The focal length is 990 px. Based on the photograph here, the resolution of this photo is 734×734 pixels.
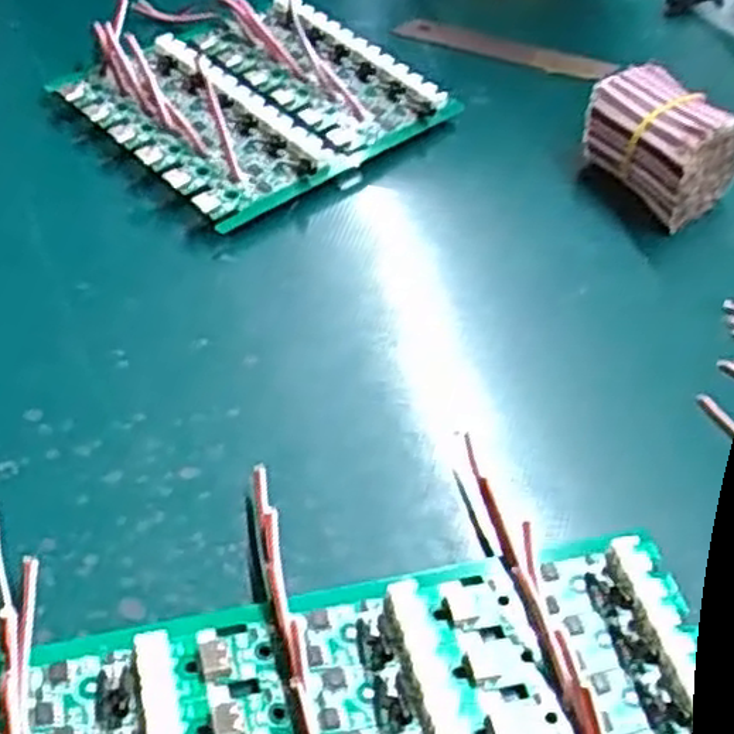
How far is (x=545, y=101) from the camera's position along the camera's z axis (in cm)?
40.0

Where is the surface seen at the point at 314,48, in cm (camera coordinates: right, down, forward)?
(-2.1, -12.7, 39.3)

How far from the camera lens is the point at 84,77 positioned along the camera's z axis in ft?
1.244

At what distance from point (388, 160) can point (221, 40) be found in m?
0.090

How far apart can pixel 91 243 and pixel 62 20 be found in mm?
149

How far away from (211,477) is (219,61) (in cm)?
18.7

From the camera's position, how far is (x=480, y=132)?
1.286ft

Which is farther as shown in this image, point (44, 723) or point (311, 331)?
point (311, 331)

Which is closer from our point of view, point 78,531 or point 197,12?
point 78,531

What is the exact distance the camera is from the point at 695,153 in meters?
0.344

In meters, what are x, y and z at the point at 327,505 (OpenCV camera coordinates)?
(-0.011, 0.039, 0.275)

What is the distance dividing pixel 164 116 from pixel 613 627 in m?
0.241

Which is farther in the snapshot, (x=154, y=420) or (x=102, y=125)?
(x=102, y=125)

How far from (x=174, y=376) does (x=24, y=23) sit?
0.219m

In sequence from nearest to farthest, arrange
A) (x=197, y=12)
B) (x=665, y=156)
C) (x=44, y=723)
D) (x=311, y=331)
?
(x=44, y=723)
(x=311, y=331)
(x=665, y=156)
(x=197, y=12)

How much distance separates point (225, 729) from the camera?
0.740ft

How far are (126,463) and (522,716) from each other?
126mm

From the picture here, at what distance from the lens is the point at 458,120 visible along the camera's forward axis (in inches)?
15.33

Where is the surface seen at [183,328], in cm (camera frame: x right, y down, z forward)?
(-5.8, -1.2, 31.0)

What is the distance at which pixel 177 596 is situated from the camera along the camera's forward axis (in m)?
0.251

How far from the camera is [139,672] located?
0.230m

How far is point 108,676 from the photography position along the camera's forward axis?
0.232m

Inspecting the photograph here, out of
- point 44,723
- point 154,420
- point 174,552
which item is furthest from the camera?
point 154,420
